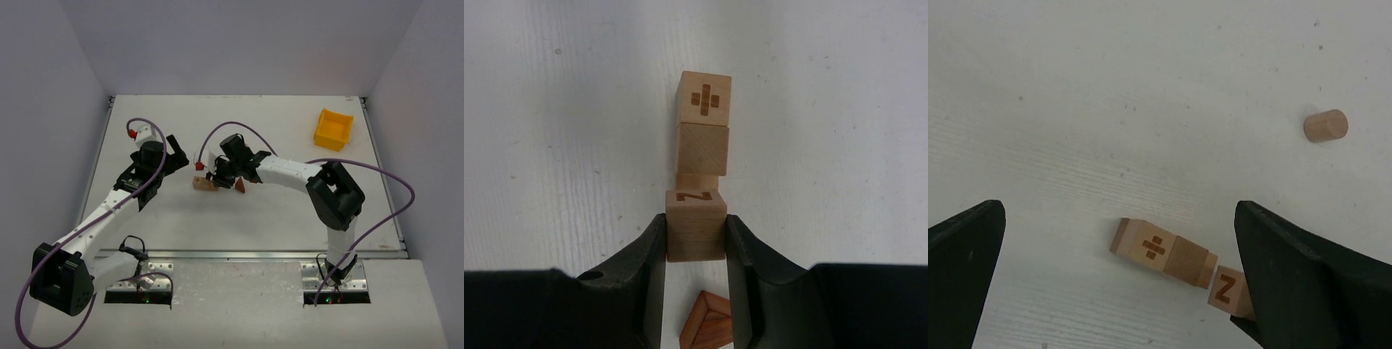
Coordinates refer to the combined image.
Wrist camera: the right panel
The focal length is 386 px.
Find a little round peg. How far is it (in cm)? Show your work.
Location: (1326, 125)
Edge pixels: (1322, 112), (1329, 140)
Size in pixels = √((1329 - 1322)² + (140 - 112)²) = 29 px
True size ≈ 3.0 cm
Distance from the camera = focal length · true size / size in pixels = 386 · 3.0 / 29 = 39.9 cm
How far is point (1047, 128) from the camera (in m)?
0.306
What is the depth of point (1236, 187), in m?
0.365
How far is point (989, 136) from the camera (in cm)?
29.0
